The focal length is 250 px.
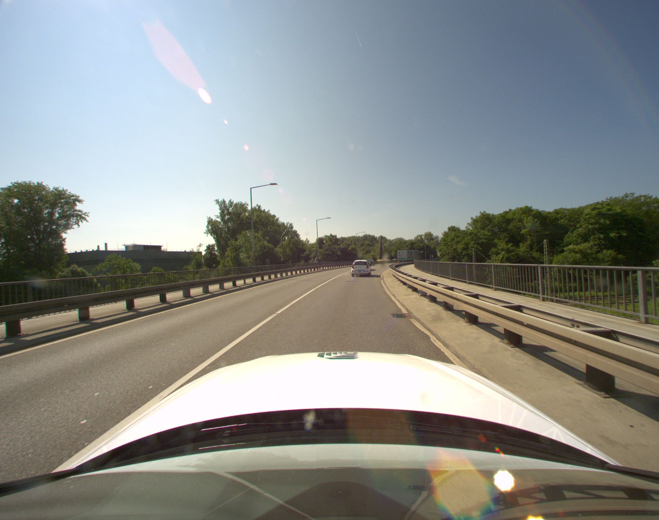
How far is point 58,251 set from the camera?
3045 inches

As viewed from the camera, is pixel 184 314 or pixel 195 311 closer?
pixel 184 314

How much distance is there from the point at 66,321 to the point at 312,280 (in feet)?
43.5

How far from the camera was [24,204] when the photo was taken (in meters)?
65.1

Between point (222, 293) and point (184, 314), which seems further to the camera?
point (222, 293)

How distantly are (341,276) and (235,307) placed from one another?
14965 millimetres

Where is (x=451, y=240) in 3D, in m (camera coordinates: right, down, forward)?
(38.03, -6.14, 76.63)

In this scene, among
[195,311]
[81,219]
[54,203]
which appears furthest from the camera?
[81,219]

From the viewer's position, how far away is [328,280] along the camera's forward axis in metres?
17.8

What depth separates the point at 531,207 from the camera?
7701 cm

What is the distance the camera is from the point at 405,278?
1109cm

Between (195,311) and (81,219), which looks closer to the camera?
(195,311)

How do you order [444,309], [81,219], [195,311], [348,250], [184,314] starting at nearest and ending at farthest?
[444,309] < [184,314] < [195,311] < [348,250] < [81,219]

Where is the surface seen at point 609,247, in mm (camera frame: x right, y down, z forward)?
(70147, -3058, 60687)

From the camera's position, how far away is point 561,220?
73.7 m

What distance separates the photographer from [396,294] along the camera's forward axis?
10001mm

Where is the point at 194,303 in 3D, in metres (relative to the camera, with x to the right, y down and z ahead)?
(-4.87, 1.56, 9.02)

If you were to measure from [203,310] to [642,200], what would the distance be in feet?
372

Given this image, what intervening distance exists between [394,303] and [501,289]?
424cm

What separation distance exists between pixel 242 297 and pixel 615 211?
91.7m

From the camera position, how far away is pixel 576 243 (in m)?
66.0

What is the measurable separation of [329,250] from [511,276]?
187 feet

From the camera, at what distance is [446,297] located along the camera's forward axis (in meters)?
5.69
